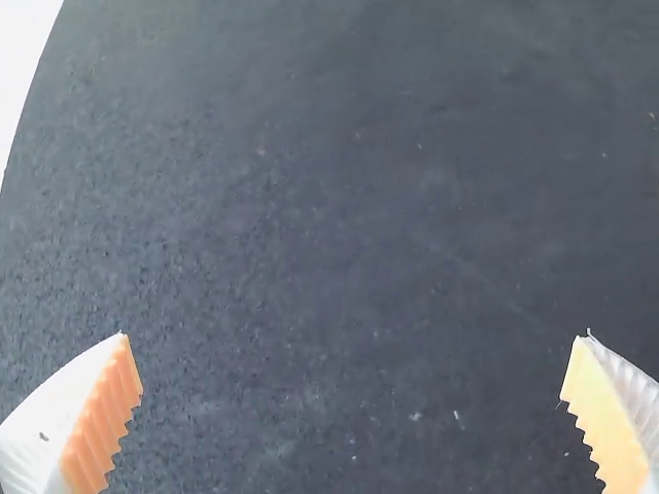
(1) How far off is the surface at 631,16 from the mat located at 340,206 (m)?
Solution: roughly 0.307 m
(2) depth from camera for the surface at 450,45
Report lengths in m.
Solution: roughly 0.379 m
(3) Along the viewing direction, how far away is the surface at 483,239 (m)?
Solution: roughly 0.307 m
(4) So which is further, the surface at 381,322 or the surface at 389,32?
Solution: the surface at 389,32
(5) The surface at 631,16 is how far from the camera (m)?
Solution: roughly 0.387 m
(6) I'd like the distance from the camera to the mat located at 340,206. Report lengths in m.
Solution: roughly 0.325 m
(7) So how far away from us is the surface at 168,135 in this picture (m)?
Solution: roughly 0.366 m
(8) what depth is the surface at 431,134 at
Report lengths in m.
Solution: roughly 0.343 m
